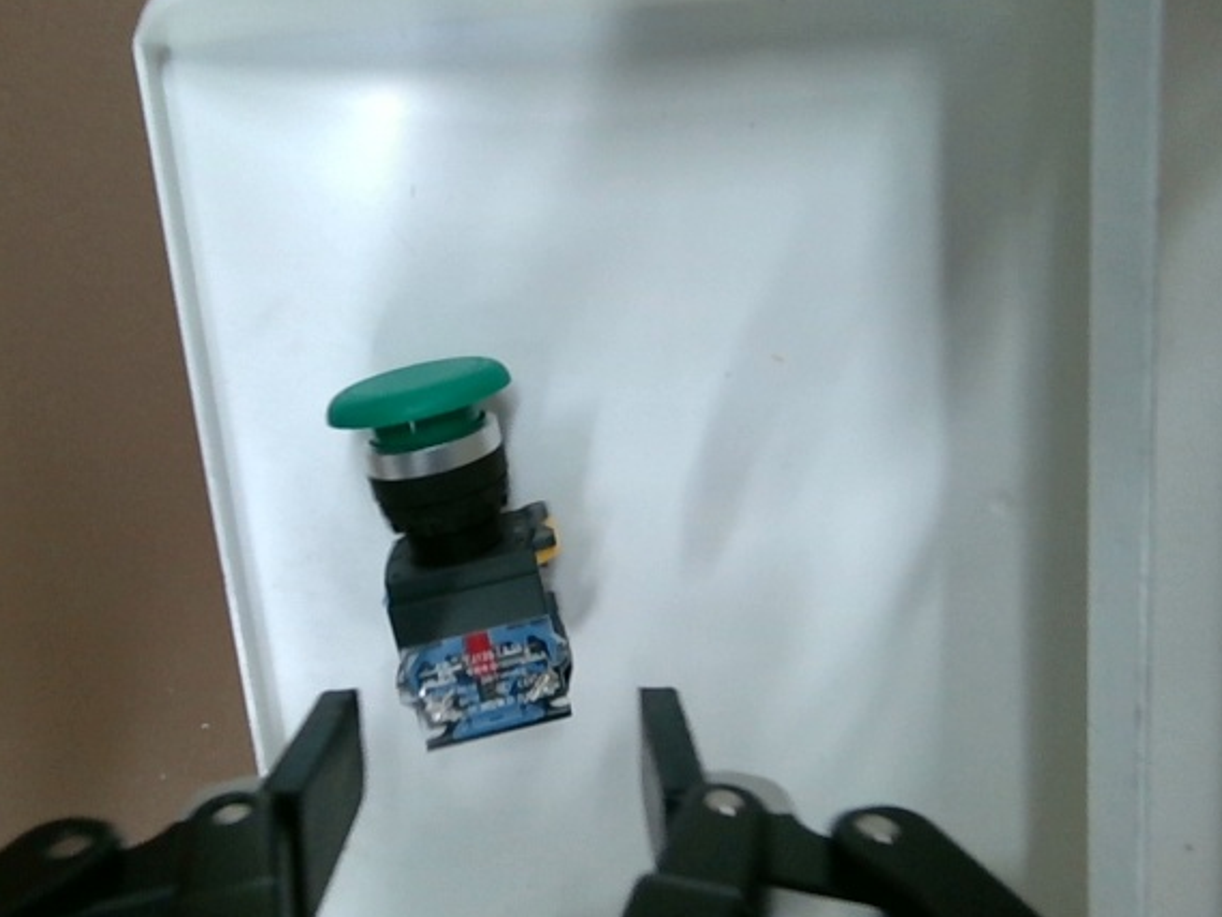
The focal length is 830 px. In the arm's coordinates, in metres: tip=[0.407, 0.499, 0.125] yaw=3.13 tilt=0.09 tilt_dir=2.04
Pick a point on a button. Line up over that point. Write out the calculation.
Button: at (447, 540)
Going straight down, the gripper lands at: (500, 599)
Gap right in the picture: about -0.014 m
Gap up in the picture: about 0.014 m
Picture right, in the arm's axes = (cos(yaw), sin(yaw)) = (cos(3.13), sin(3.13)) = (-1.000, 0.012)
Picture up, in the arm's axes = (-sin(yaw), cos(yaw)) = (-0.012, -1.000)
Move = gap right * picture right + gap up * picture up = -0.014 * (-1.000, 0.012) + 0.014 * (-0.012, -1.000) = (0.014, -0.014) m
Goal = tip + move = (0.407, 0.499) + (0.014, -0.014) = (0.421, 0.485) m
Distance to move = sqrt(0.014^2 + (-0.014)^2) = 0.01980 m
Lined up before the move (within 0.02 m)? 0.01980 < 0.02, so yes
